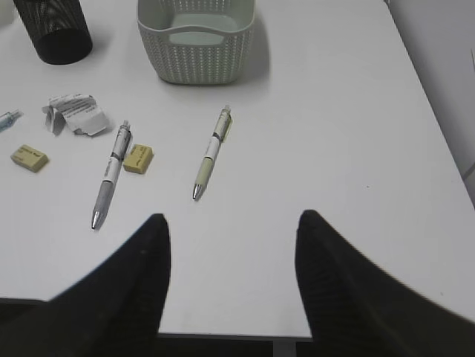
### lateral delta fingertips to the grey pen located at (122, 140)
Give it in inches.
left by 4.9 in

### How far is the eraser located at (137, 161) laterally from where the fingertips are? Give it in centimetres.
left by 10.4 cm

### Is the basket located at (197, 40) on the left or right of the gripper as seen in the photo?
left

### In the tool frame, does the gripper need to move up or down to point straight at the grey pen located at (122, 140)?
down

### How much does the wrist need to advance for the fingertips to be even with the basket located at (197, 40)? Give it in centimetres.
38.8 cm

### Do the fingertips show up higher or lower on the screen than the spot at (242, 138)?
lower

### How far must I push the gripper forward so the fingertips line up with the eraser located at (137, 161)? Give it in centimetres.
27.2 cm

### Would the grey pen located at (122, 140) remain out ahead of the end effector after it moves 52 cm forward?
no

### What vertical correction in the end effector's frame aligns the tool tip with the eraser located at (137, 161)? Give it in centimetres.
down by 9.1 cm

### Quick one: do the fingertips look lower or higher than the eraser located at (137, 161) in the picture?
lower

